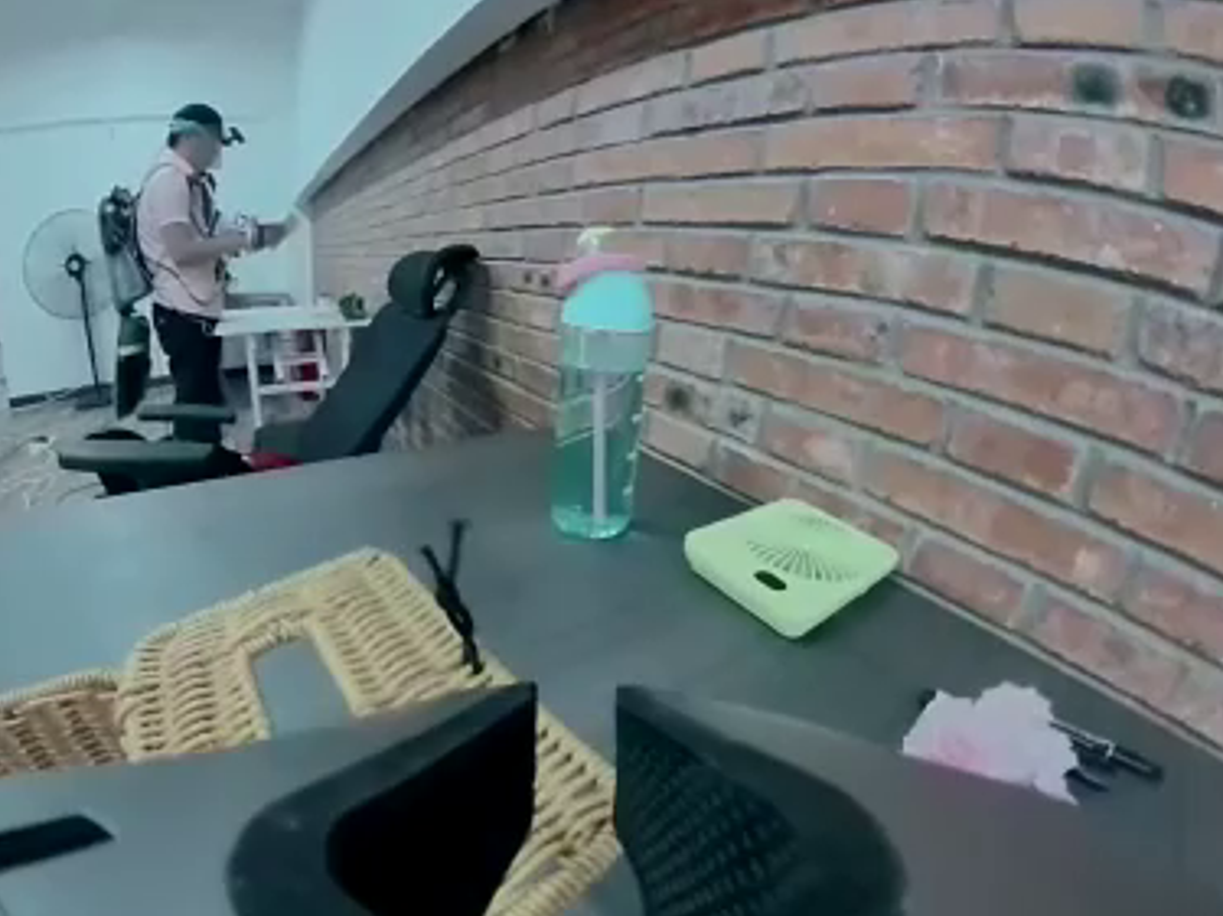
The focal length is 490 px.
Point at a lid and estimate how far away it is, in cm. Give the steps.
Location: (608, 288)
Opposite edges: (559, 280), (644, 280)
Size in pixels = 644 - 559 = 85 px
Actual size ≈ 7.0 cm
Depth = focal length * actual size / size in pixels = 490 * 7.0 / 85 = 40.4 cm
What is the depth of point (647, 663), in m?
0.317
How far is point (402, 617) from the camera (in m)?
0.337
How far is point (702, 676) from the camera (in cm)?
30.8
